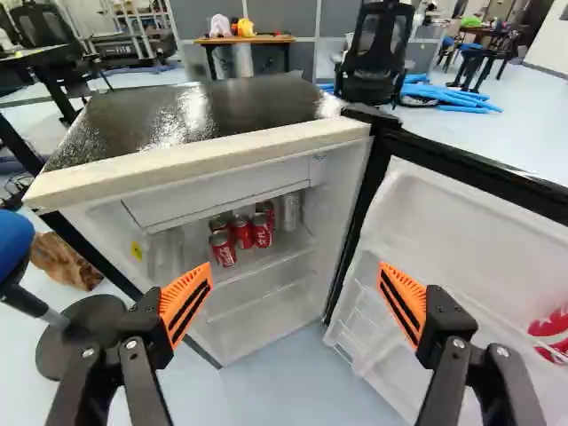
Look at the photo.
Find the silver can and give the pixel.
(291, 210)

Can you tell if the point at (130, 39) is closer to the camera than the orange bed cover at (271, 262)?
No orange bed cover in view, so I can't say.

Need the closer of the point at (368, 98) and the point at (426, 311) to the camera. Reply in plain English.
Should be the point at (426, 311).

